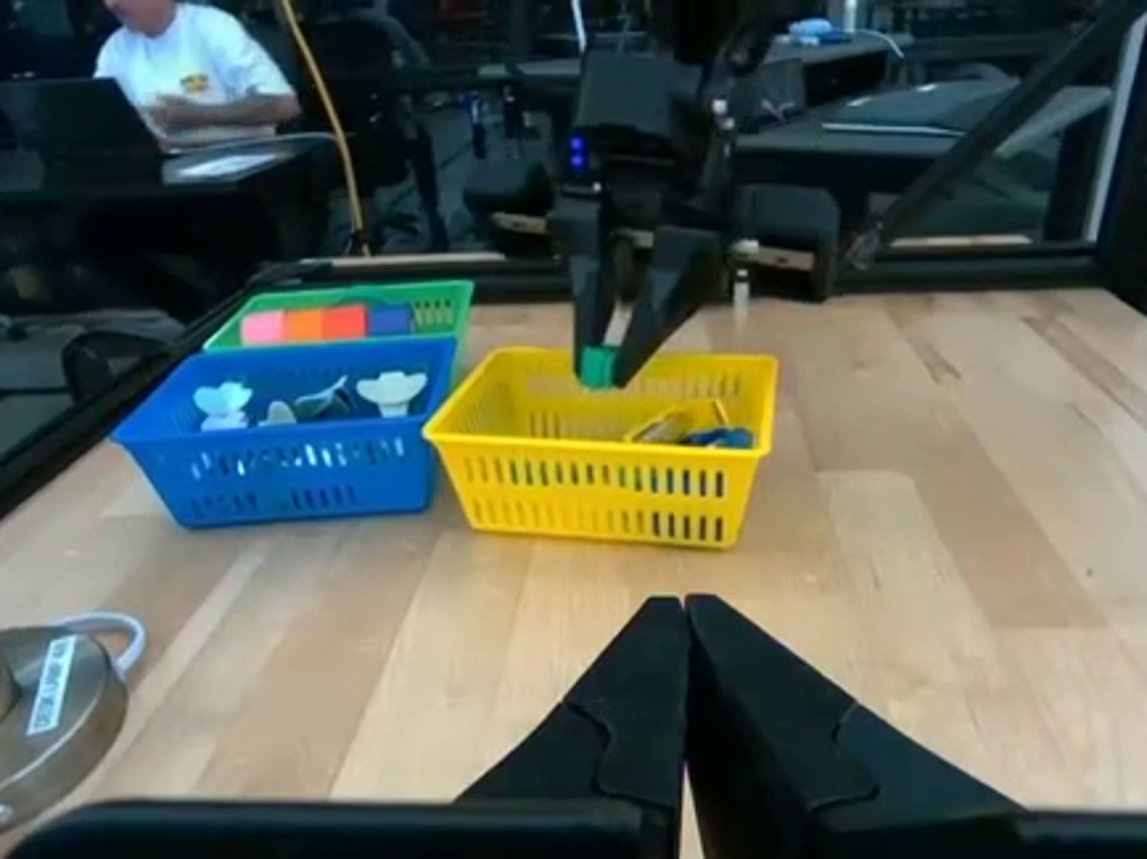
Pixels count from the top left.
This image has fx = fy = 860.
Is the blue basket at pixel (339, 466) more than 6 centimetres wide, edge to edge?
yep

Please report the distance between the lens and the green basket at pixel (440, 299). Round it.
59 centimetres

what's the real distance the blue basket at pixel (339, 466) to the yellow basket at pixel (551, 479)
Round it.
11 centimetres

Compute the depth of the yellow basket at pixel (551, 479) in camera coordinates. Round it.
38 centimetres

